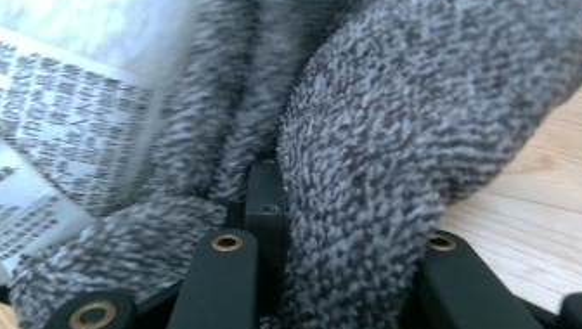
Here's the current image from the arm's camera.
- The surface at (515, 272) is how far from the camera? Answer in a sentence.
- Looking through the camera, the surface at (515, 272) is about 13.6 cm away.
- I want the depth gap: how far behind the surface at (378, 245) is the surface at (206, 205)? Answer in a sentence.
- The distance from the camera to the surface at (206, 205) minus the distance to the surface at (378, 245) comes out to 2.9 cm.
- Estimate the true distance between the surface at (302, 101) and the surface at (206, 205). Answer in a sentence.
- In the real scene, the surface at (302, 101) and the surface at (206, 205) are separated by 3.7 cm, point to point.
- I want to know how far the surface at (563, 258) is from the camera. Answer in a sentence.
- From the look of it, the surface at (563, 258) is 13.3 cm from the camera.
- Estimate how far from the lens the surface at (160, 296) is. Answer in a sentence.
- Measured from the camera, the surface at (160, 296) is 6.7 cm away.
